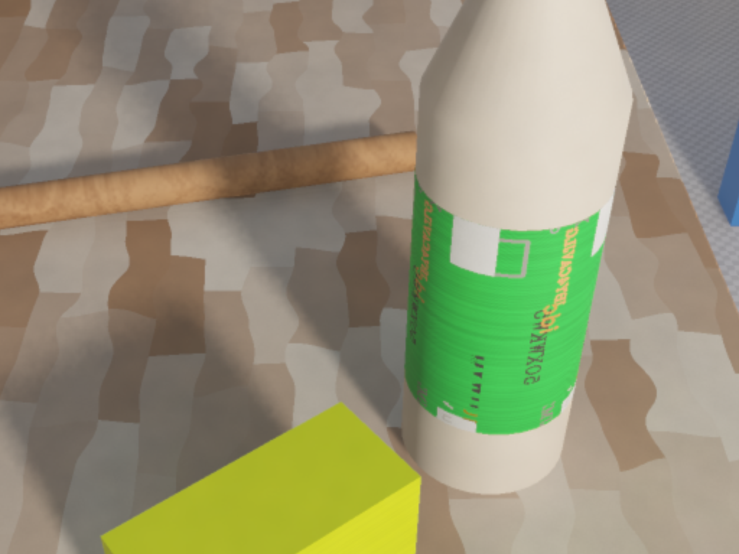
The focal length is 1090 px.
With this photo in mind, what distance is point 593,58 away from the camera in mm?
373

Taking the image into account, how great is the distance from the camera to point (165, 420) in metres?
0.52

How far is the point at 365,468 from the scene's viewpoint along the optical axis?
1.333ft

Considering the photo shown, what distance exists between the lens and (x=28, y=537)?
18.47 inches

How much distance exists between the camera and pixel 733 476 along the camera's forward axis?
0.51 metres

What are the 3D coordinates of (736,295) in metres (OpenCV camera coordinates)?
(0.617, 0.031, 1.893)

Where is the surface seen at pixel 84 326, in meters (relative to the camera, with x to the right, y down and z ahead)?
(-0.153, 0.027, 0.575)

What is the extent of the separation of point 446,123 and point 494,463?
6.63 inches

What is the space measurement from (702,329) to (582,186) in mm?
221

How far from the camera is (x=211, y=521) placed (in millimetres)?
385

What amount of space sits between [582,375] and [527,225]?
0.584 feet

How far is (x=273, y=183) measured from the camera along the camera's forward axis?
657 millimetres

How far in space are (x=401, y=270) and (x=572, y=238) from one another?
216 millimetres

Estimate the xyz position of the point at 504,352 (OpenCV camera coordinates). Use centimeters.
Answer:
(5.3, 3.0, 43.8)

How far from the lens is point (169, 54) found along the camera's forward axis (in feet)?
2.64

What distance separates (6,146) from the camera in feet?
2.32
